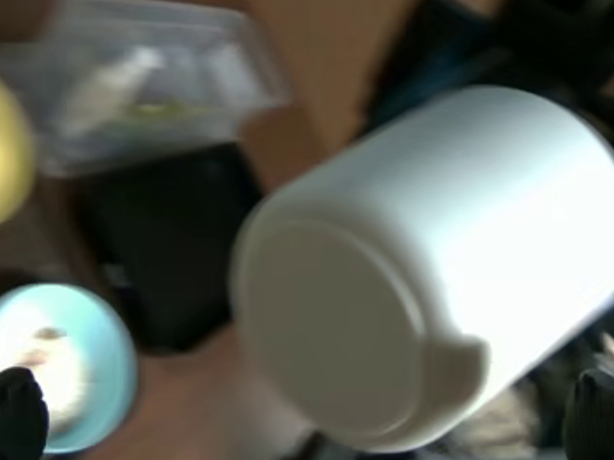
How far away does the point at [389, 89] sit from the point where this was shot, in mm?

It's roughly 253 mm from the lens.

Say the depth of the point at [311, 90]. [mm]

Around 1002 mm.

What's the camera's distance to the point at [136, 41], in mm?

Estimated at 643 mm.

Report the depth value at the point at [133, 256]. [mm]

565 mm or so.

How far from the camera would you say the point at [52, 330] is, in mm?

It's about 458 mm away.

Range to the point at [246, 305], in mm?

133 mm from the camera.

